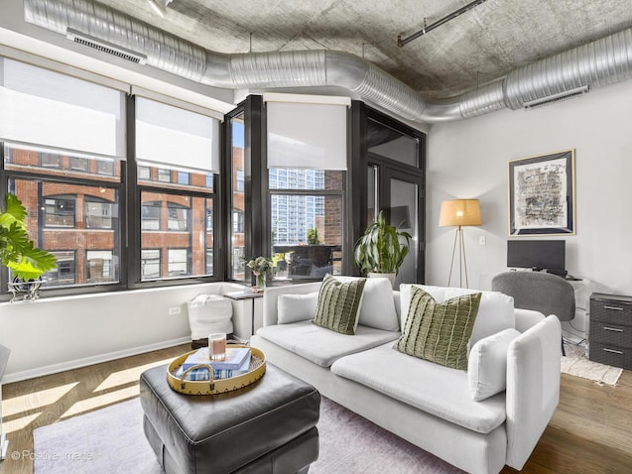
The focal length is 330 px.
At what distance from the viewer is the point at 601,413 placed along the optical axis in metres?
2.21

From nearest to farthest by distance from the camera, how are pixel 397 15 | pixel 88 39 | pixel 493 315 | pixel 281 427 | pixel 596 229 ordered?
1. pixel 281 427
2. pixel 493 315
3. pixel 88 39
4. pixel 397 15
5. pixel 596 229

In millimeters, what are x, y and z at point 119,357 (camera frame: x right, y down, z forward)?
(-1970, 1209, 3266)

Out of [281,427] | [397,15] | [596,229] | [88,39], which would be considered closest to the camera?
[281,427]

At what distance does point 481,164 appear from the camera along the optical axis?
178 inches

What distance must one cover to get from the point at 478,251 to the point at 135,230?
14.4 feet

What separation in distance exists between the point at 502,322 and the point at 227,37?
358 centimetres

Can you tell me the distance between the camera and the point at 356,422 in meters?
2.08

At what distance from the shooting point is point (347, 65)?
3.24 metres

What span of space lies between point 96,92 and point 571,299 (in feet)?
16.8

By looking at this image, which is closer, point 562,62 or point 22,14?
point 22,14

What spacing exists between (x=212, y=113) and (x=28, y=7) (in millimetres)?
2038

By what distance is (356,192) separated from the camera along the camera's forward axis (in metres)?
4.02

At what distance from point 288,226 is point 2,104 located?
112 inches

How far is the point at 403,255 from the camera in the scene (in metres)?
3.87

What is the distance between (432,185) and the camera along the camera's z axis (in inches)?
201

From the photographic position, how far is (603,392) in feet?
8.25

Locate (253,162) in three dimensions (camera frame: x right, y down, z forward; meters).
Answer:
(-0.74, -0.88, 3.84)

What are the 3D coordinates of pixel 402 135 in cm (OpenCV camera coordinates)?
(128, -151, 484)

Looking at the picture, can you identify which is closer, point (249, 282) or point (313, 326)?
point (313, 326)

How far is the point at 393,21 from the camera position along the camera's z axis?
309cm

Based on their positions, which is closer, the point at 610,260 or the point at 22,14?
the point at 22,14

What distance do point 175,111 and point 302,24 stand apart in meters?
1.81
